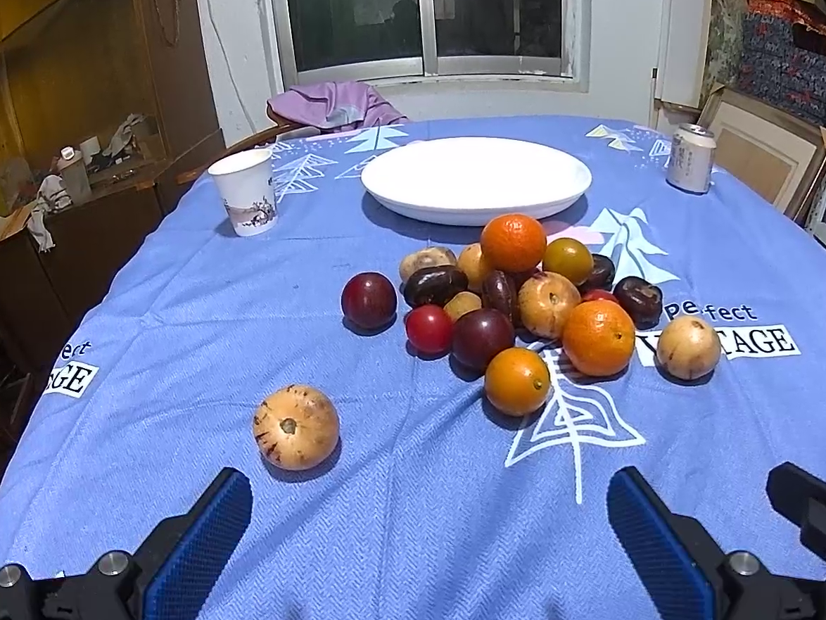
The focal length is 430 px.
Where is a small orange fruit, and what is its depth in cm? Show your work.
Pixel: (518, 381)
Endpoints: (517, 347), (517, 416)
Span in the image = 416 - 347 = 69 px
Real span ≈ 3.8 cm
Distance from the camera = focal length · real span / span in the image = 430 · 3.8 / 69 = 23.7 cm
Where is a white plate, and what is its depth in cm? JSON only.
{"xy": [468, 179], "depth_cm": 50.1}
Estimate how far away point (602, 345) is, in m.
0.24
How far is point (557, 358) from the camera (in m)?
0.28
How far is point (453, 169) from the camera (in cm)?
52.3
